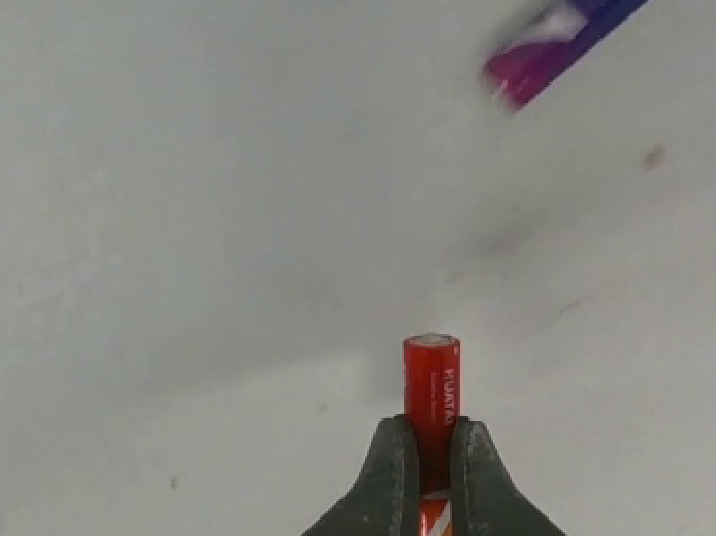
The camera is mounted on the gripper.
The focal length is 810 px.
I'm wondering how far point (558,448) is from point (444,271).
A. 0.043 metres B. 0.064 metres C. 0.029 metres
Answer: B
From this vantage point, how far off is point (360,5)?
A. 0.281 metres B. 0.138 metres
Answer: B
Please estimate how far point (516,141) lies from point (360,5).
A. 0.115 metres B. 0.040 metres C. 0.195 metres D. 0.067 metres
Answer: B
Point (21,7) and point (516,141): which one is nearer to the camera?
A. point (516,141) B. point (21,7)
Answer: B
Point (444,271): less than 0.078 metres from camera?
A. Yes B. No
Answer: B
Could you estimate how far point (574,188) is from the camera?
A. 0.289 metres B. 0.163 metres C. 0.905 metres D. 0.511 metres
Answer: B
